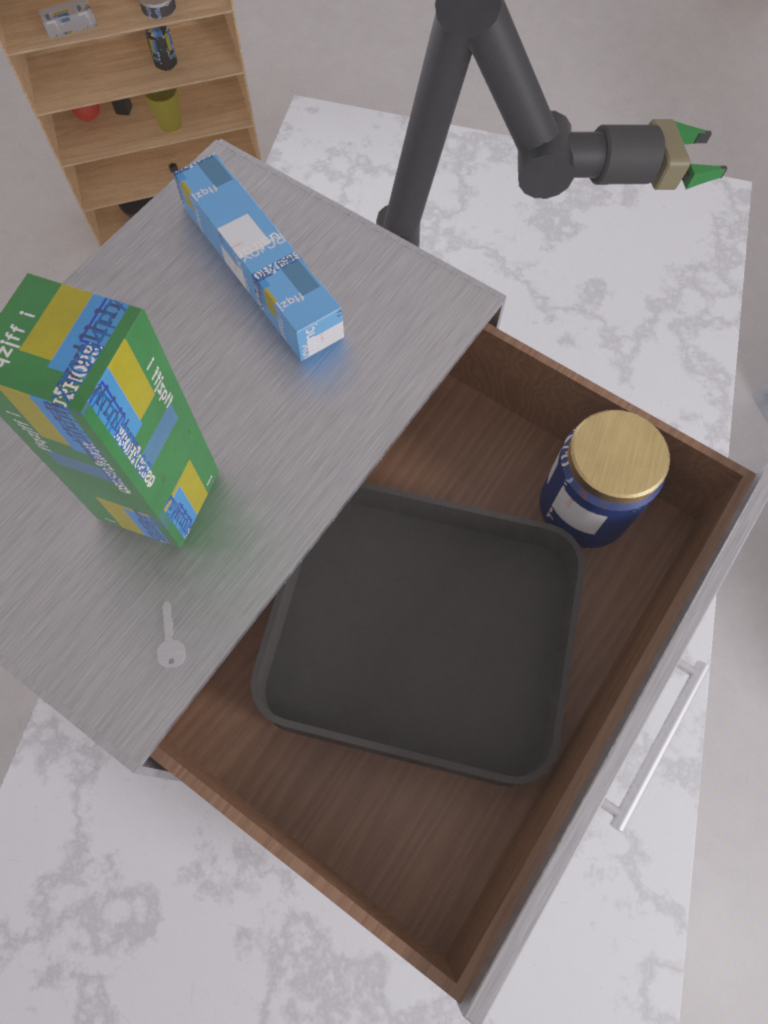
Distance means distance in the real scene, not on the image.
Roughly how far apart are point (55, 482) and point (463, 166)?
3.712ft

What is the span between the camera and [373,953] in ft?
3.00

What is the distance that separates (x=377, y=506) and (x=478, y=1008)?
0.40 meters

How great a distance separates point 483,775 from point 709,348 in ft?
3.17

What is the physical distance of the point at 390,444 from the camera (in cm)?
58.5

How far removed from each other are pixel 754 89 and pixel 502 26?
2.45m

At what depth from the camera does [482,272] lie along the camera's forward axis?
1.32m

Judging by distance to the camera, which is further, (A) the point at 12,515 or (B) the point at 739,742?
(B) the point at 739,742

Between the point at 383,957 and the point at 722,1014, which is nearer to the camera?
the point at 383,957

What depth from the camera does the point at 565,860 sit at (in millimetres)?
479

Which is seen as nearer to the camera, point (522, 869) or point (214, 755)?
point (522, 869)

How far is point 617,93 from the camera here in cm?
267.0

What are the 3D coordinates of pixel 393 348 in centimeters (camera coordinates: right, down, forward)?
(0.8, -13.7, 61.8)

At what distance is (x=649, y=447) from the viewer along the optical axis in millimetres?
598

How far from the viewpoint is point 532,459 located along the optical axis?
2.375ft

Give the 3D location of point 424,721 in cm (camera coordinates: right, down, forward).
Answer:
(3.4, 17.7, 62.6)

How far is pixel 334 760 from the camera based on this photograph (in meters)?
0.62
